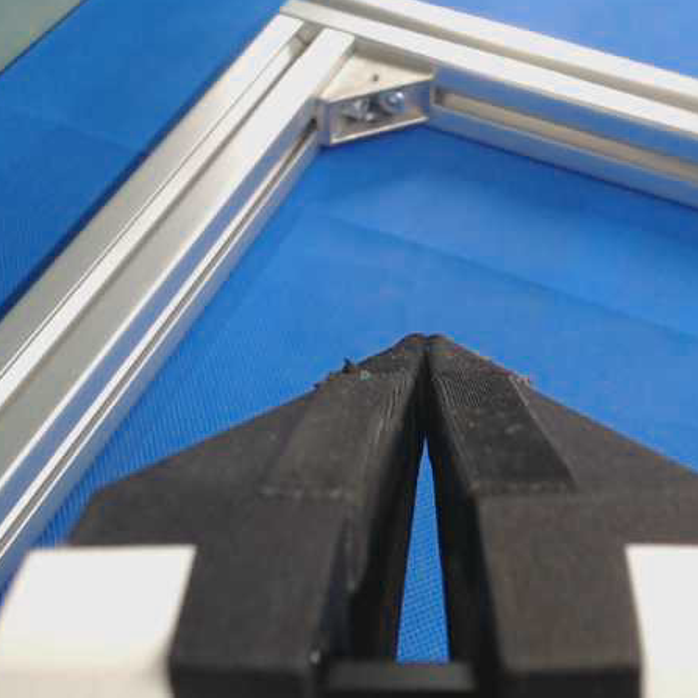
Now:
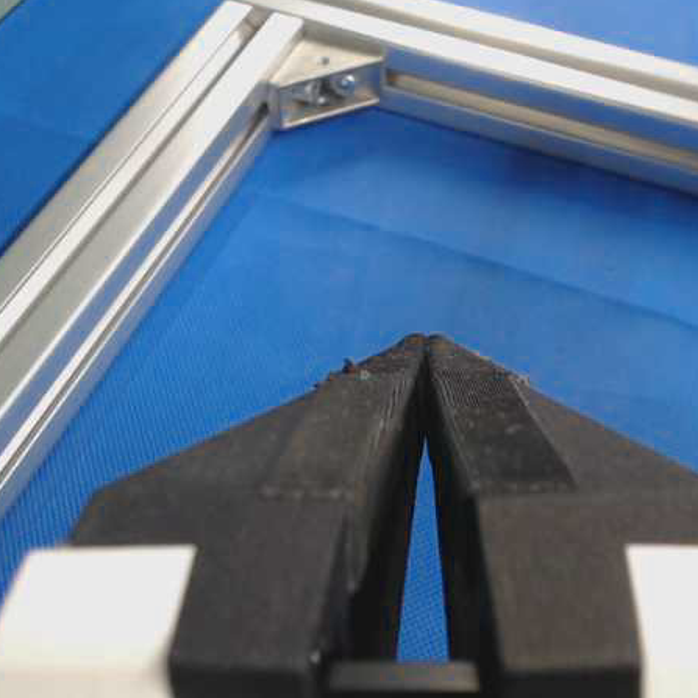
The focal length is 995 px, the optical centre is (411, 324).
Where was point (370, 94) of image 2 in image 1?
[419, 112]
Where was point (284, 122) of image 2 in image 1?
[332, 138]
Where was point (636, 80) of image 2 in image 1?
[686, 105]
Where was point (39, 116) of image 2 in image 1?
[90, 125]
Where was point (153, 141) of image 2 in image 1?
[203, 153]
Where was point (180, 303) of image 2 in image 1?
[225, 316]
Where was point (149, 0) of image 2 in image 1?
[200, 13]
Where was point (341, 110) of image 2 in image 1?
[389, 127]
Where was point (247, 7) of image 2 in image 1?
[298, 21]
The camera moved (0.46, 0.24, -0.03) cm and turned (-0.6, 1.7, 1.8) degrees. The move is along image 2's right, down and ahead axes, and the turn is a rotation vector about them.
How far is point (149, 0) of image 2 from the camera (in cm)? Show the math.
In image 1: (200, 13)
Lens distortion: small
With the camera's turn undone = (200, 13) rotated by (0.6, -1.7, -1.8) degrees = (158, 7)
Parallax in x = 158 - 149 = 9 px, too small to triangulate
Depth by eye ~ 41.7 cm
